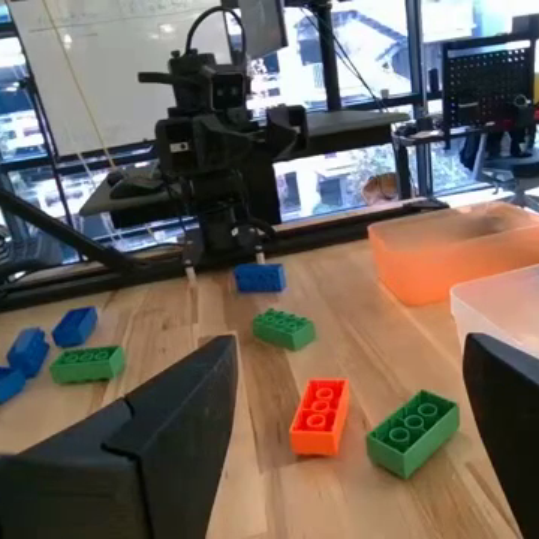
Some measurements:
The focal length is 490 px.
**If the green block seen at (x=418, y=427) tows the red-orange block seen at (x=319, y=416) behind it, which way is the pair heading in the image, right or left?**
right

**A gripper sweeps horizontally across the image from the right edge to the left edge. Which does it pass first, the green block seen at (x=418, y=427) or the red-orange block seen at (x=319, y=416)?**
the green block

